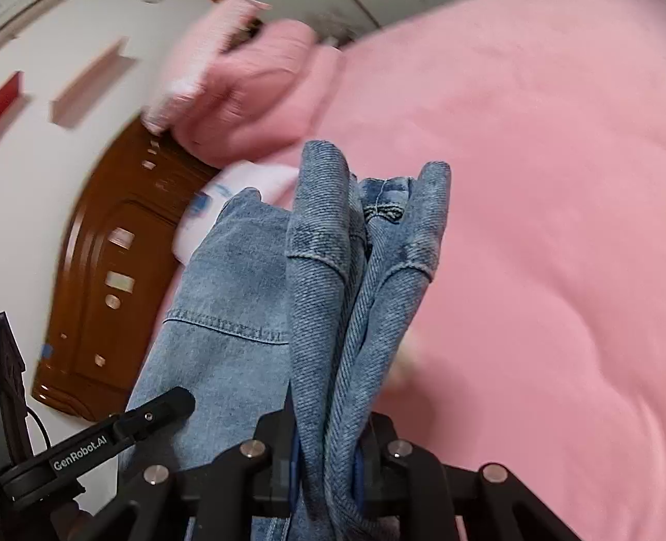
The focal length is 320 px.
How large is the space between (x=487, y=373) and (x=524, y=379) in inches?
1.93

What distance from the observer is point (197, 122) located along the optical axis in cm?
95.2

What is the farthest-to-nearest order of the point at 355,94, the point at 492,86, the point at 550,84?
the point at 355,94 > the point at 492,86 > the point at 550,84

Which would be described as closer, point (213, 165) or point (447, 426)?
point (447, 426)

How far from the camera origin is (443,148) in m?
0.563

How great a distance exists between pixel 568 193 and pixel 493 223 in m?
0.132

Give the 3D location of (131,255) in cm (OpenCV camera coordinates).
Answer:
(-65.9, -6.7, 89.7)

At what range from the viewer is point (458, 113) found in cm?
58.3

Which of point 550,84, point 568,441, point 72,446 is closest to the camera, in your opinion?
point 72,446

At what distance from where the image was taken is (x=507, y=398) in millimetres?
304

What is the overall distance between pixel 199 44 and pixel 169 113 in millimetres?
268

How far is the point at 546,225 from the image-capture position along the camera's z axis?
0.367m

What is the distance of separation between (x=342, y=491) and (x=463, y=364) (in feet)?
1.079

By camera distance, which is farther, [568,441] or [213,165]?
[213,165]

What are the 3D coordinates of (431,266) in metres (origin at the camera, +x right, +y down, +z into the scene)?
(0.029, -0.001, 0.090)

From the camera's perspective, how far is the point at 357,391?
0.085 m

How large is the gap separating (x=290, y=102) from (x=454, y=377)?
96.9 centimetres

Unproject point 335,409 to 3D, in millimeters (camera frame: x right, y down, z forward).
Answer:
(1, 40, 86)

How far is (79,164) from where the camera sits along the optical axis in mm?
882

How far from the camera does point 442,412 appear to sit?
1.134 ft

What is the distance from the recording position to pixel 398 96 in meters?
0.760

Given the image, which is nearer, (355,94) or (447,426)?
(447,426)

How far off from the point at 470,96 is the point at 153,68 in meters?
1.299
